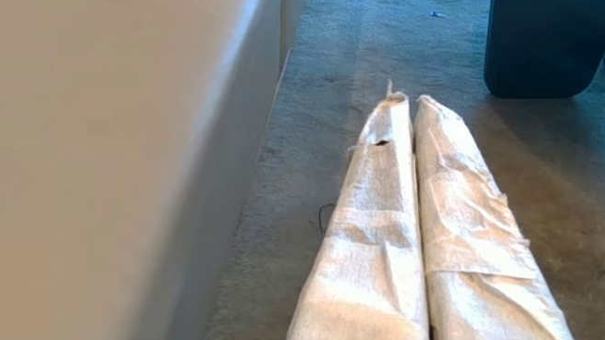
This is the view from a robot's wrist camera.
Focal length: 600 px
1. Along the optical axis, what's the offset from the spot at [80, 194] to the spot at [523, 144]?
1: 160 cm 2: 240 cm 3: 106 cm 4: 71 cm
4
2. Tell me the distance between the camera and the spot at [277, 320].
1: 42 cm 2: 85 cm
2
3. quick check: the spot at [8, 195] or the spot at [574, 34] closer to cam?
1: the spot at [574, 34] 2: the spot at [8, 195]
2
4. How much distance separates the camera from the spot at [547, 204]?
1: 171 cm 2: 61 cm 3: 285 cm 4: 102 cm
4
